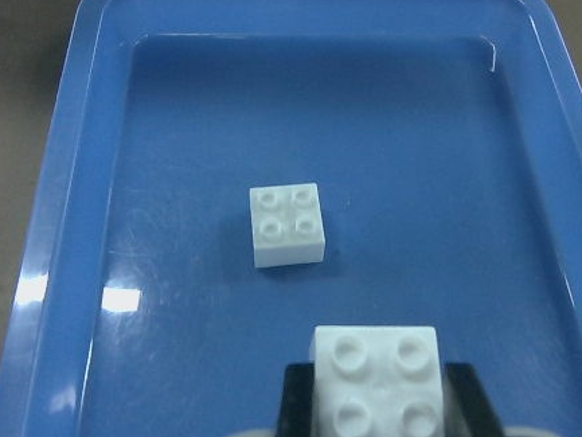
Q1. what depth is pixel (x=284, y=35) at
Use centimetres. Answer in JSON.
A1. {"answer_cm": 37.0}

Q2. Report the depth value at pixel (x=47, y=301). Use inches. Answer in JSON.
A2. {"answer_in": 10.1}

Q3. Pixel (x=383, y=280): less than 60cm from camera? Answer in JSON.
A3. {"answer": true}

